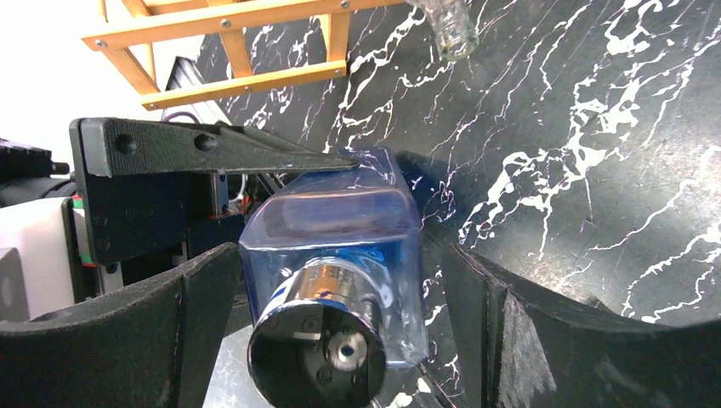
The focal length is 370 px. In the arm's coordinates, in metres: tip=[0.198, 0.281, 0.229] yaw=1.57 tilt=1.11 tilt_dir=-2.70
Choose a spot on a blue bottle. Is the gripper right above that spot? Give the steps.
Blue bottle: pixel (332, 244)
Spot straight below the gripper: (341, 251)
Error right in the image ≈ 0.011 m, after correcting for the viewing angle (in raw pixels, the point is left of the landing spot)
Error up in the image ≈ 0.003 m
Image right, in the arm's axes = (cos(yaw), sin(yaw)) = (cos(1.57), sin(1.57)) = (0.001, 1.000)
Image up, in the arm's axes = (-sin(yaw), cos(yaw)) = (-1.000, 0.001)
Move = error right * image right + error up * image up = 0.011 * (0.001, 1.000) + 0.003 * (-1.000, 0.001) = (-0.003, 0.011) m
New position = tip + move = (0.198, 0.281) + (-0.003, 0.011) = (0.195, 0.292) m
Length of the move = sqrt((-0.003)^2 + 0.011^2) = 0.011 m
Lined up (within 0.02 m)? 0.011 < 0.02, so yes
